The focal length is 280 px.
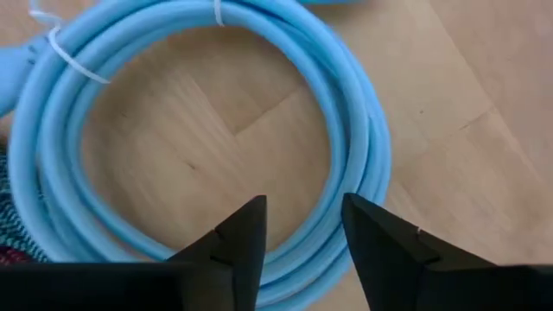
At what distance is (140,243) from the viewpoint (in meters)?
0.110

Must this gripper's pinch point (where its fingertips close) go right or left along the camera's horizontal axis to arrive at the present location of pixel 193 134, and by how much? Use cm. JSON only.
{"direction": "left", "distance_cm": 4.3}

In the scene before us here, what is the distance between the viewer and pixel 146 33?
0.098 m

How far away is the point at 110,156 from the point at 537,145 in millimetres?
162

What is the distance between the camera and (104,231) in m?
0.107

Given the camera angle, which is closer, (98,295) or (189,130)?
(98,295)

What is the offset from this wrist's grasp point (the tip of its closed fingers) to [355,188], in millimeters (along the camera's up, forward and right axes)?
(7, -6, 19)

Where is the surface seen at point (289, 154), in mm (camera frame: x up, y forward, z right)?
(1, 105, 5)

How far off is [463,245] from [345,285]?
0.049 meters

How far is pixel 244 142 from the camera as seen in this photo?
0.346 ft

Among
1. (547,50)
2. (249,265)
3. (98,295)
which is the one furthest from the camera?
(547,50)

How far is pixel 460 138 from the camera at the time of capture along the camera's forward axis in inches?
3.97

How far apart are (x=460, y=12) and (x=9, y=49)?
0.526 feet

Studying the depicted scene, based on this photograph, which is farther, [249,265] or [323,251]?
[323,251]

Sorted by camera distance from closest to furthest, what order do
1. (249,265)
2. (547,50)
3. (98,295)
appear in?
(98,295)
(249,265)
(547,50)

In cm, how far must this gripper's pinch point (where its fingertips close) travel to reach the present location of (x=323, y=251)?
2.0

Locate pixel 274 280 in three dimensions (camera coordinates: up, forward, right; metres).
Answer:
(-0.049, 0.110, -0.001)

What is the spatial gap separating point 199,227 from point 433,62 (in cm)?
10.8

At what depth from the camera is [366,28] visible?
0.096m

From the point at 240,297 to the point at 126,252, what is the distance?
6.7cm

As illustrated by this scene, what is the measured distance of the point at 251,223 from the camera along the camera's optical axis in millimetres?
78

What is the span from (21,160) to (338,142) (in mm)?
115

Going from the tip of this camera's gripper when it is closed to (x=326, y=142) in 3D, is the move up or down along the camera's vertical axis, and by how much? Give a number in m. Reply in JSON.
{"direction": "up", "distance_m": 0.024}

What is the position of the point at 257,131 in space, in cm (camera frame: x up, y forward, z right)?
(1.0, 10.4, -0.7)

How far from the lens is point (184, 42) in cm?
10.0

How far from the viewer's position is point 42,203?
0.343ft
